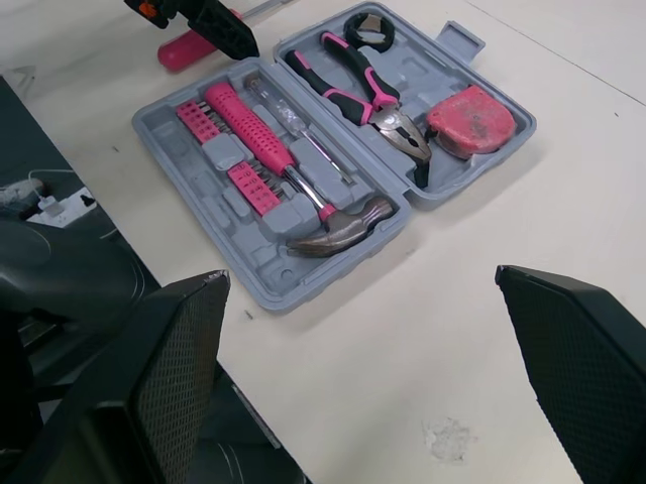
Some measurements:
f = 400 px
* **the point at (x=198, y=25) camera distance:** 0.313 m
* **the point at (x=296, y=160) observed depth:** 0.301 m
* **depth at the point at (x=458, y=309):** 0.262 m
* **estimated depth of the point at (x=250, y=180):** 0.289 m
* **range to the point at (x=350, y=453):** 0.223 m
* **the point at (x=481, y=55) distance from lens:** 0.384 m
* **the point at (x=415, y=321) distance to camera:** 0.258 m
